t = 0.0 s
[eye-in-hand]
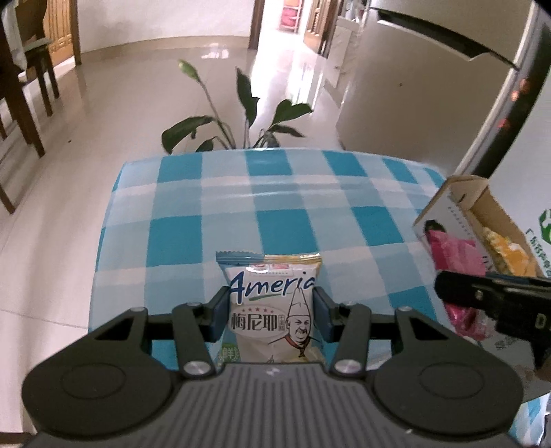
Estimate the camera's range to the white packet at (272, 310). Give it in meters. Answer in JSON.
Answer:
{"answer_m": 0.139}
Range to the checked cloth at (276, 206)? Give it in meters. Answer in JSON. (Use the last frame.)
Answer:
{"answer_m": 0.276}
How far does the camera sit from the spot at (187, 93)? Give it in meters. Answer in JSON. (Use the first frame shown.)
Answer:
{"answer_m": 1.125}
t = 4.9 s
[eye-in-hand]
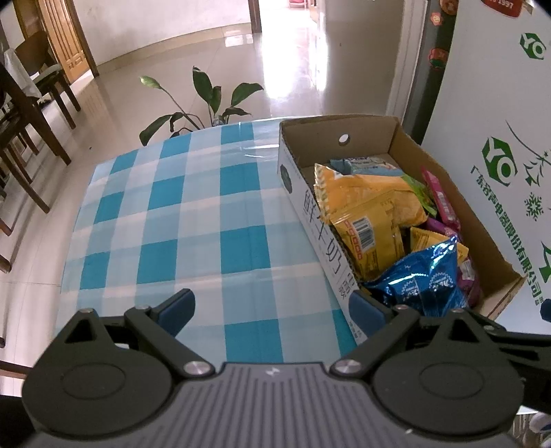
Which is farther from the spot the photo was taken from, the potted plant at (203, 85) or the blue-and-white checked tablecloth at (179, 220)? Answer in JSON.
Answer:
{"answer": "potted plant"}
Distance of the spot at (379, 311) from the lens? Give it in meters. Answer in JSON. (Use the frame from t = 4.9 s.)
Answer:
{"answer_m": 0.099}
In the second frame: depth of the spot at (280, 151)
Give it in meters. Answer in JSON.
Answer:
{"answer_m": 0.303}
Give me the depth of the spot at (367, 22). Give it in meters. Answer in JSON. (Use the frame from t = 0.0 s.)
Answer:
{"answer_m": 0.623}
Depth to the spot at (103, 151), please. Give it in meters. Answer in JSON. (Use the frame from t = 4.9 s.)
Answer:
{"answer_m": 0.970}
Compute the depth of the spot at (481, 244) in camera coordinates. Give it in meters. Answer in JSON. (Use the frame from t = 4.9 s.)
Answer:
{"answer_m": 0.237}
